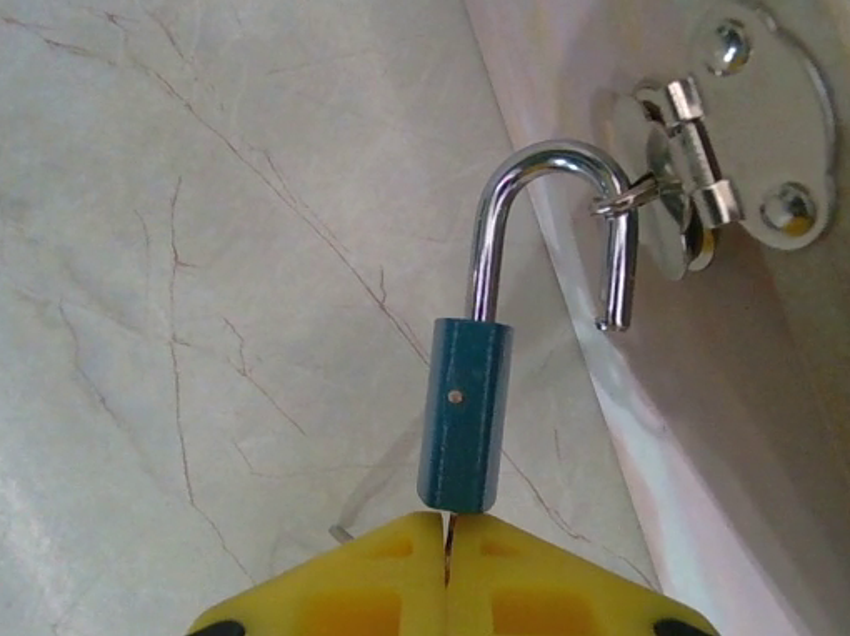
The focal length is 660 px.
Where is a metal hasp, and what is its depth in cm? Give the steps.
Pixel: (740, 140)
Edges: (700, 20), (752, 235)
Span in the image = sqrt((752 - 700)^2 + (235 - 20)^2) = 221 px
Physical span ≈ 2.1 cm
Distance = focal length * physical span / span in the image = 660 * 2.1 / 221 = 6.3 cm
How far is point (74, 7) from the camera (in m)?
0.13
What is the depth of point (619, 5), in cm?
7.6
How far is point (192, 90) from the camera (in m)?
0.13
